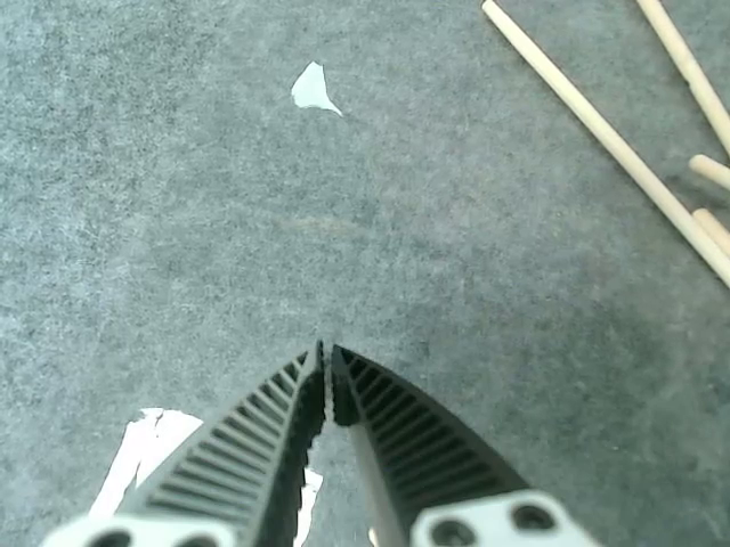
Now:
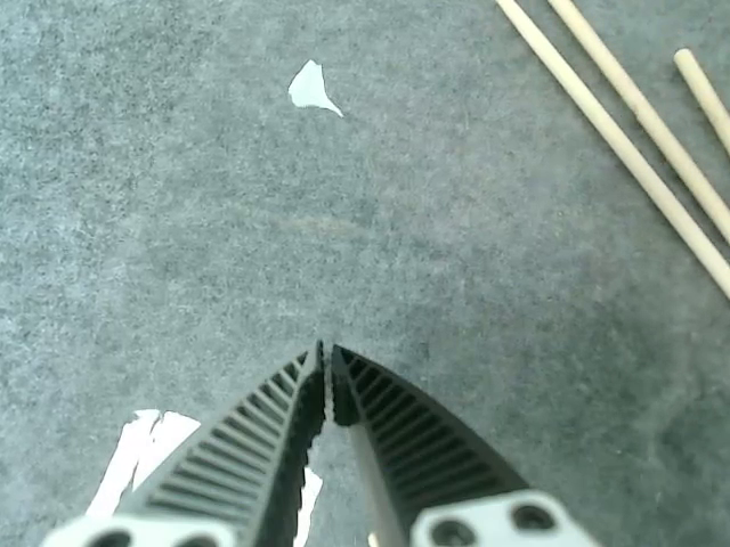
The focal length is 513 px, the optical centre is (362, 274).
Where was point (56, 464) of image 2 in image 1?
[61, 460]
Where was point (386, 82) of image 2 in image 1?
[386, 84]
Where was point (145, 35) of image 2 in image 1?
[149, 37]
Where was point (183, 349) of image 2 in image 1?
[186, 347]
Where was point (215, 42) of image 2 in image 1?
[217, 44]
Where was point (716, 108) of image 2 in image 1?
[713, 110]
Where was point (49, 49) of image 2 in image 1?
[54, 51]
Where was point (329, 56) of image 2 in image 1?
[330, 58]
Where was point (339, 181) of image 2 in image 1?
[340, 182]
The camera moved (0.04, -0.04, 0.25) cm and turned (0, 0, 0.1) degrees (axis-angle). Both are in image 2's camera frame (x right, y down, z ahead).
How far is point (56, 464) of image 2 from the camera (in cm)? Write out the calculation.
In image 1: (61, 460)
Lens distortion: small
With the camera's turn undone = (61, 460) rotated by (0, 0, -0.1) degrees = (61, 461)
Parallax in x = 61 - 56 = 5 px, too small to triangulate
Depth ≈ 18.2 cm
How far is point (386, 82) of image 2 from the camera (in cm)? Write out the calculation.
In image 1: (386, 84)
Lens distortion: small
With the camera's turn undone = (386, 84) rotated by (0, 0, -0.1) degrees = (386, 84)
Parallax in y = 84 - 82 = 2 px, too small to triangulate
Depth ≈ 19.8 cm
